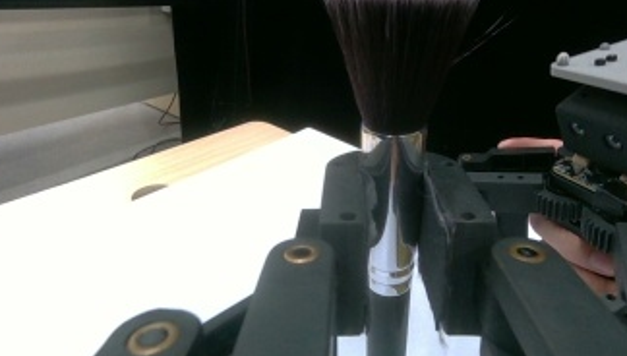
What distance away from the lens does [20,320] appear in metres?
0.304

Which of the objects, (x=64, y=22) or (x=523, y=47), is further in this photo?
(x=64, y=22)

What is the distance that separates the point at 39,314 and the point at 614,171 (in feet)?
1.193

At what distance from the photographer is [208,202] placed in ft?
1.463

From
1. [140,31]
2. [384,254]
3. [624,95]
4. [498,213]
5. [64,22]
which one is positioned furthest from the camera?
[140,31]

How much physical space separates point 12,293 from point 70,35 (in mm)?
1354

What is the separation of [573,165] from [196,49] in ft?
4.277

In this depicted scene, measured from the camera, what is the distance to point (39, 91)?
141.3cm

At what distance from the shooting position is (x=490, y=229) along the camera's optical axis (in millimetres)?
72

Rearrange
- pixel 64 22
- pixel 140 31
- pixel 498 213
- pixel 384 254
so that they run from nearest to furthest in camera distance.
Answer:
pixel 384 254 → pixel 498 213 → pixel 64 22 → pixel 140 31

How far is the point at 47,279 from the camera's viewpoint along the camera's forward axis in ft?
1.106

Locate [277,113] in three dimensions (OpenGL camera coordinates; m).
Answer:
(-0.126, 0.236, -1.535)

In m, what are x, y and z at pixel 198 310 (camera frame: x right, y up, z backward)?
(-0.085, -0.098, -0.325)

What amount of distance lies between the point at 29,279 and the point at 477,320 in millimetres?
357

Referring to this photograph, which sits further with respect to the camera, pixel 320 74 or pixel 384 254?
pixel 320 74

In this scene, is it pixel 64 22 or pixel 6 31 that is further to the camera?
pixel 64 22

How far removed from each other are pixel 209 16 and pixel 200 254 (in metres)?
1.109

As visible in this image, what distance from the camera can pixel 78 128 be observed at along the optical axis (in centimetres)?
178.8

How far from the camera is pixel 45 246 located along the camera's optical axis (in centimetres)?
36.8

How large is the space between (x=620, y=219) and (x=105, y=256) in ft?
1.189

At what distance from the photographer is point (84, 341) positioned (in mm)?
295

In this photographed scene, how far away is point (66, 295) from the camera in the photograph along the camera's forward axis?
0.326m

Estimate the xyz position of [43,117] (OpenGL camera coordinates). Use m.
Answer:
(-0.886, 0.203, -1.455)
